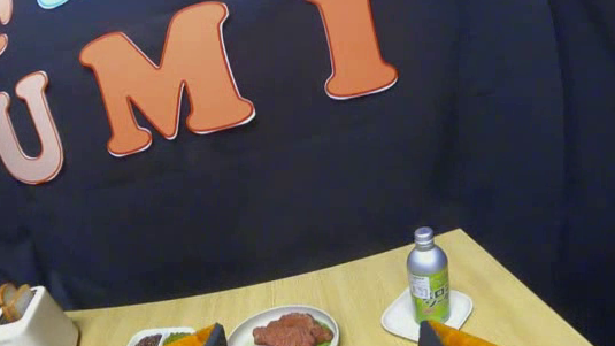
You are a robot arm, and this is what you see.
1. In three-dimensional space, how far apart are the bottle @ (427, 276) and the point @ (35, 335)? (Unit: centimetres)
About 69.7 cm.
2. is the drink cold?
Can't tell its temperature from a photo.
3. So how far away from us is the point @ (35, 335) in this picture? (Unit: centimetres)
About 49.7 cm.
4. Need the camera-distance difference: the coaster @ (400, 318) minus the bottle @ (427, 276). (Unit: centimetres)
About 8.1 cm.
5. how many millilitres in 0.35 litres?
350 ml
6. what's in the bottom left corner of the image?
It's a white container with some brownish things in it.
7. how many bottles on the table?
There's one bottle.
